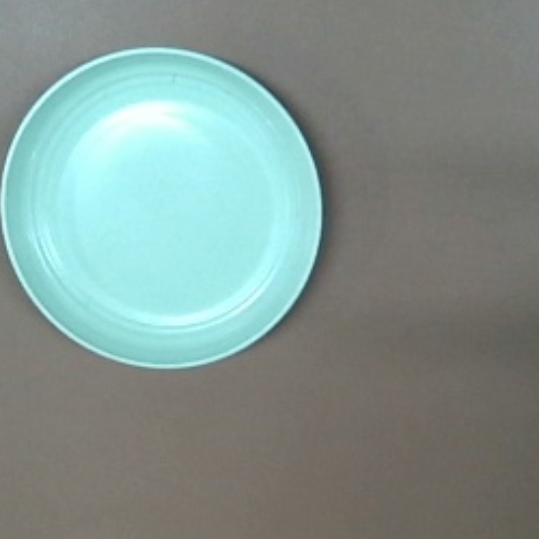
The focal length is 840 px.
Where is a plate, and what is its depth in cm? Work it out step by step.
Location: (160, 208)
Edges: (1, 208), (322, 208)
Size in pixels = 322 - 1 = 321 px
Physical size: about 19.8 cm
Distance = focal length * physical size / size in pixels = 840 * 19.8 / 321 = 51.8 cm
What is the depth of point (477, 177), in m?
0.523
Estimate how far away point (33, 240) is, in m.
0.532
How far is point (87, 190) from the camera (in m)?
0.531
